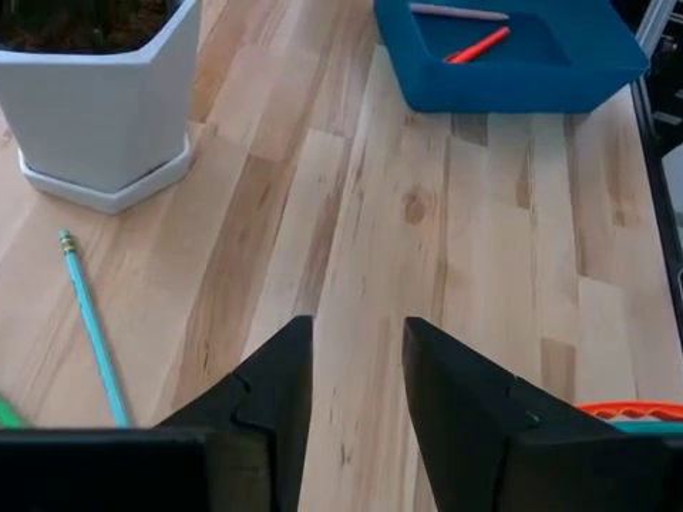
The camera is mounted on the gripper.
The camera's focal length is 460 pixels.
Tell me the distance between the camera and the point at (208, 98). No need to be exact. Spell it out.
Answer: forty-two centimetres
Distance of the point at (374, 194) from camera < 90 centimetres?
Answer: yes
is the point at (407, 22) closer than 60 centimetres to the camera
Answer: yes
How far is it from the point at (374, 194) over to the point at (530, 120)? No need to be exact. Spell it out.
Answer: twenty-two centimetres
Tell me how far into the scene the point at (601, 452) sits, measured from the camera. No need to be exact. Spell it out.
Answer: four centimetres
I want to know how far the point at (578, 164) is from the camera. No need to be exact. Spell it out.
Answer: forty-nine centimetres
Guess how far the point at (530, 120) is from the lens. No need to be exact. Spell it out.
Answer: fifty-one centimetres
